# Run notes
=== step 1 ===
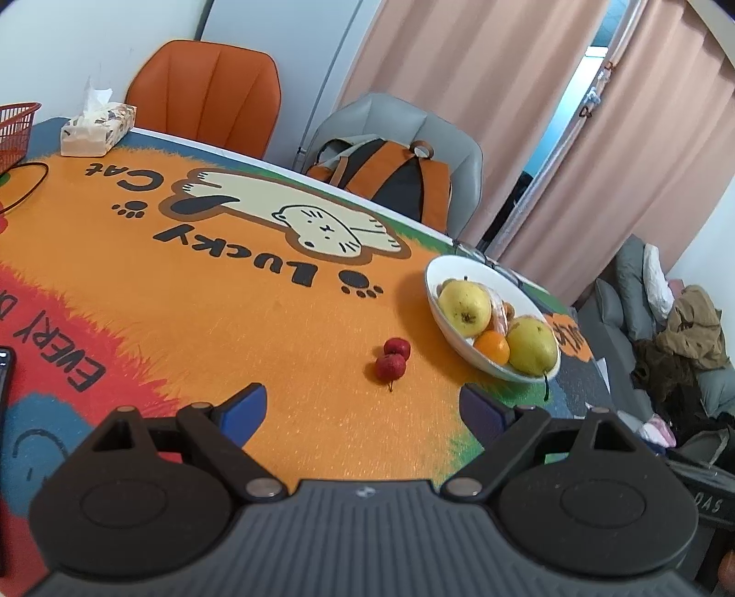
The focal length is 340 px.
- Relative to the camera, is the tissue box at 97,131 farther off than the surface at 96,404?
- Yep
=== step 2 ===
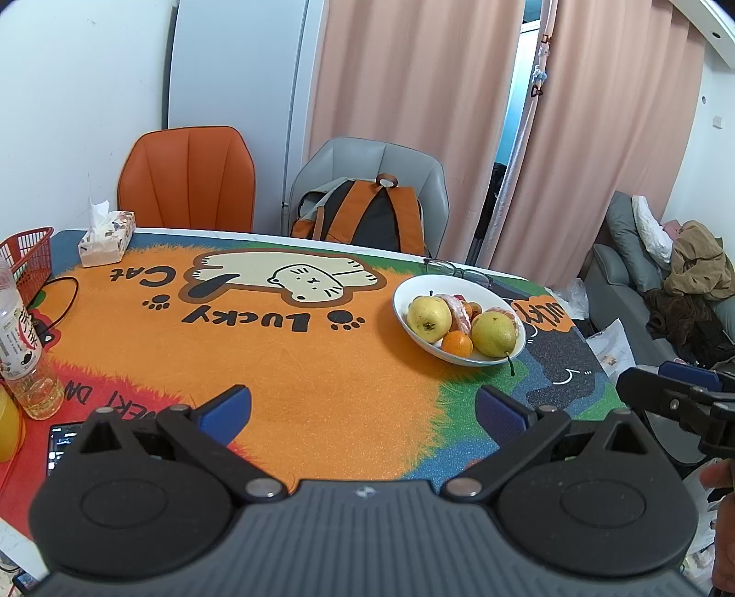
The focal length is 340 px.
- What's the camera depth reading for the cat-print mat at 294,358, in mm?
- Approx. 414 millimetres
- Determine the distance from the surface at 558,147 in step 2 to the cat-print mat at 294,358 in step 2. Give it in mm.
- Approx. 1817 millimetres
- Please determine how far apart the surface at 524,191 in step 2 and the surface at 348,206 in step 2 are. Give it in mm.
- Approx. 1231 millimetres
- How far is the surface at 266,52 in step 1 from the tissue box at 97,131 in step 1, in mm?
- Approx. 757 millimetres
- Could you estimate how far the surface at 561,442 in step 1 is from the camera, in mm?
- Approx. 84 millimetres
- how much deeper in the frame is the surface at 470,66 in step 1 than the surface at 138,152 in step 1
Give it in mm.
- Approx. 787 millimetres
